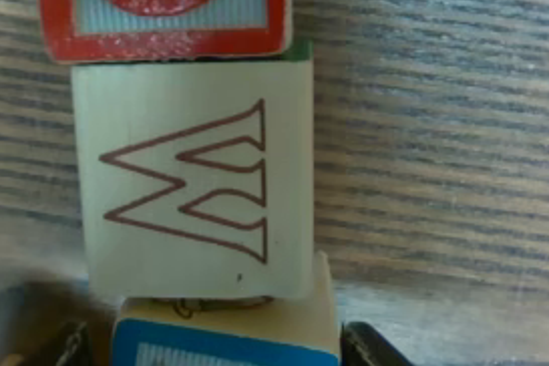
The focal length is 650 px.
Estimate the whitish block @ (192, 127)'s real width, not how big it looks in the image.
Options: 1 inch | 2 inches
1 inch
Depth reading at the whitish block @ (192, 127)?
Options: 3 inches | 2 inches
3 inches
